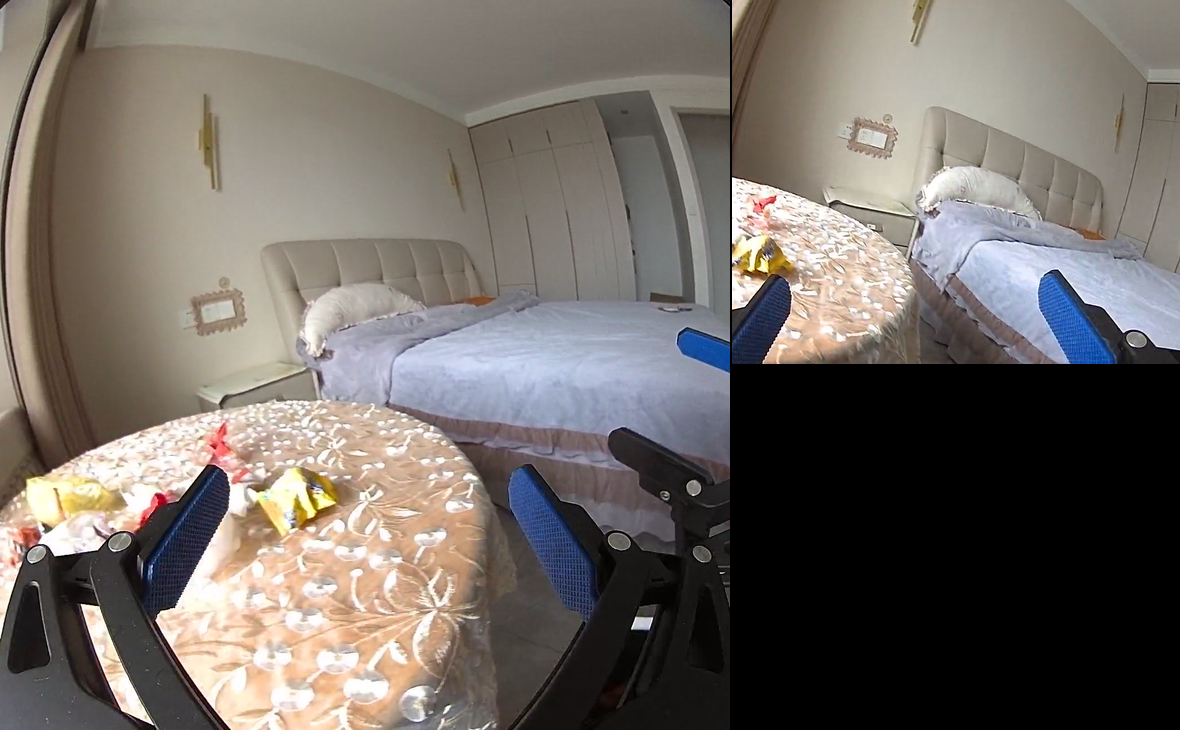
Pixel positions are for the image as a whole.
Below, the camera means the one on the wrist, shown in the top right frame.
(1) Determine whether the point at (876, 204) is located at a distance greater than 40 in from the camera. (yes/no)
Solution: Yes.
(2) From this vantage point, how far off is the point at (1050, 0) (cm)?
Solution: 223.3
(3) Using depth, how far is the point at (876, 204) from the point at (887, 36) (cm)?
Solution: 100.5
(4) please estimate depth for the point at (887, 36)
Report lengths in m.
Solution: 1.669
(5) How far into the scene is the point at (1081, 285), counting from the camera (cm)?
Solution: 90.6
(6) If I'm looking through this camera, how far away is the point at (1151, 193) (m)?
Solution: 2.924
